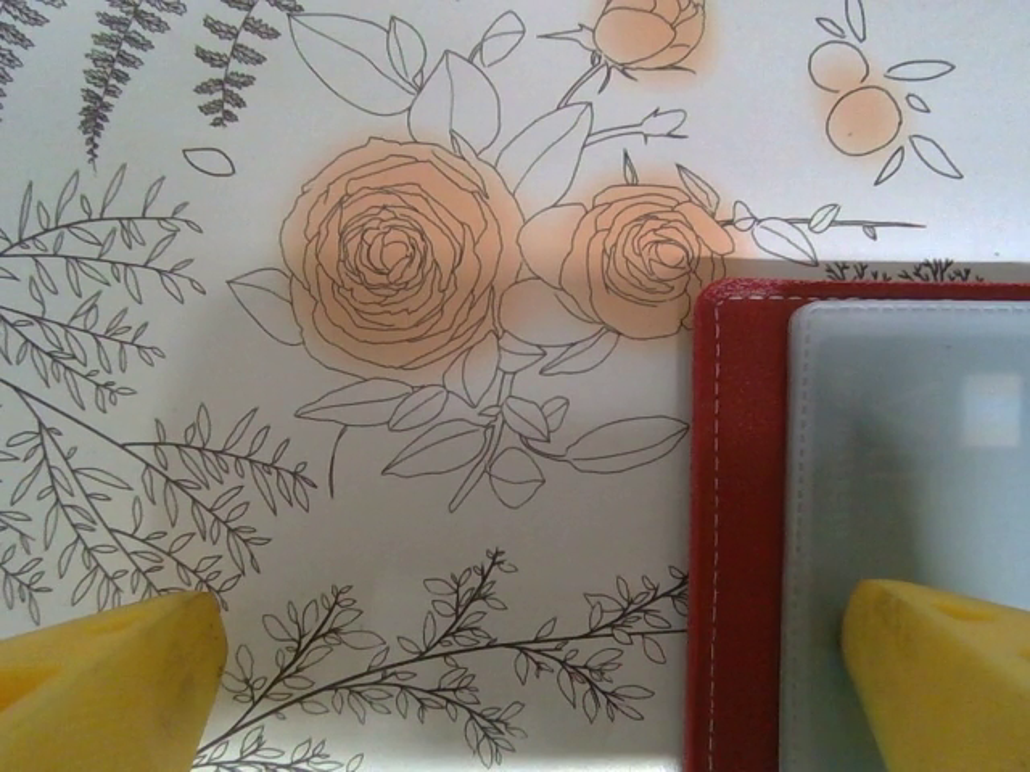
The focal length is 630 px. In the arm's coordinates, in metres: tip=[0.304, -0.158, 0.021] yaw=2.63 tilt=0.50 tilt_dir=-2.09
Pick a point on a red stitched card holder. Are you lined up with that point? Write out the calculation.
Red stitched card holder: at (737, 454)
Going straight down, the gripper lands at: (531, 598)
Error right in the image: about 0.032 m
Error up in the image: about 0.023 m
Image right, in the arm's axes = (cos(yaw), sin(yaw)) = (cos(2.63), sin(2.63)) = (-0.872, 0.490)
Image up, in the arm's axes = (-sin(yaw), cos(yaw)) = (-0.490, -0.872)
Move = error right * image right + error up * image up = 0.032 * (-0.872, 0.490) + 0.023 * (-0.490, -0.872) = (-0.039, -0.004) m
New position = tip + move = (0.304, -0.158) + (-0.039, -0.004) = (0.265, -0.162) m
Distance to move = sqrt((-0.039)^2 + (-0.004)^2) = 0.039 m
Lined up (within 0.02 m)? 0.039 >= 0.02, so no
